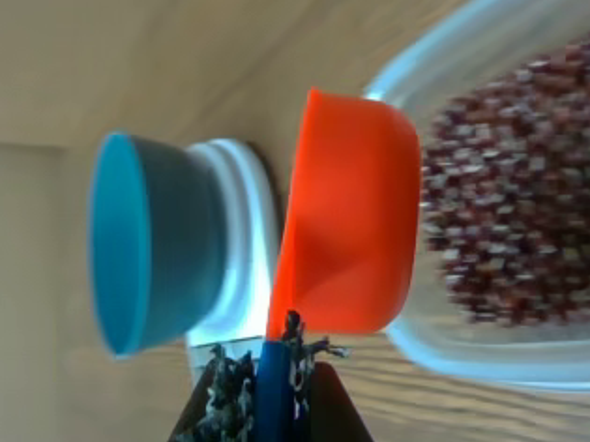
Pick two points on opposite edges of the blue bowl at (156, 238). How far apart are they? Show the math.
Actual size ≈ 13.8 cm
Edge pixels: (157, 143), (157, 343)
Size in pixels = 343 - 143 = 200 px
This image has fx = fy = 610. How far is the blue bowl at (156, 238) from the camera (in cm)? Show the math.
Depth = focal length × actual size / size in pixels = 610 × 13.8 / 200 = 42.1 cm
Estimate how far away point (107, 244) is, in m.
0.52
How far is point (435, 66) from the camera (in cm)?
22.1
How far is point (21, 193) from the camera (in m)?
1.15
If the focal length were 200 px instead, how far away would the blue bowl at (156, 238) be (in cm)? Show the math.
Depth = focal length × actual size / size in pixels = 200 × 13.8 / 200 = 13.8 cm
